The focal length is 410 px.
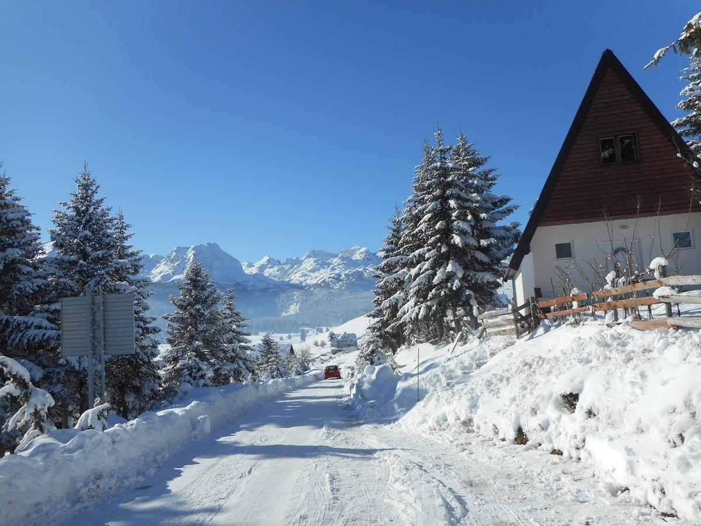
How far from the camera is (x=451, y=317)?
2208cm

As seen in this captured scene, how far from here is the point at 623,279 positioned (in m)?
9.22

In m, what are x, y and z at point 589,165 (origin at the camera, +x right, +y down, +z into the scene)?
(9.42, -3.83, 16.00)

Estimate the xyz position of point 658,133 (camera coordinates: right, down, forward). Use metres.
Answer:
(11.83, -4.98, 15.63)

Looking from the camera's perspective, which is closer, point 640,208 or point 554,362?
point 554,362

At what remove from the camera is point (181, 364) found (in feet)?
77.7

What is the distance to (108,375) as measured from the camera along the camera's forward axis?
17.0 metres

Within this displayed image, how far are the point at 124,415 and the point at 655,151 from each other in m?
25.1

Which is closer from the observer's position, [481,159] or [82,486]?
[82,486]

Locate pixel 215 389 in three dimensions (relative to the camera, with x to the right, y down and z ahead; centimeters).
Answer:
(-527, 493, 1584)

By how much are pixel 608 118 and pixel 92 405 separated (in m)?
19.9

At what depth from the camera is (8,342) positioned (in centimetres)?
1429

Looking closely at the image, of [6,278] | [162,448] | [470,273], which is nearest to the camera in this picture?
[162,448]

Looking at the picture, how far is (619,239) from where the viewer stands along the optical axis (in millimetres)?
16156

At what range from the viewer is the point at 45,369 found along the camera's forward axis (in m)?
15.1

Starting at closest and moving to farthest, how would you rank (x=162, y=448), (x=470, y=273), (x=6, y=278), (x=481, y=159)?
(x=162, y=448) < (x=6, y=278) < (x=470, y=273) < (x=481, y=159)

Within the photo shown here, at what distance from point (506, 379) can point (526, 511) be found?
4.59 m

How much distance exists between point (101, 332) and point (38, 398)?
197 inches

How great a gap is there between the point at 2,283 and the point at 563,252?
69.7ft

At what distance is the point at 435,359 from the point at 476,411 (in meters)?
7.85

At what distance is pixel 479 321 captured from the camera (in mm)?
19156

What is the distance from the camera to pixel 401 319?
2442 cm
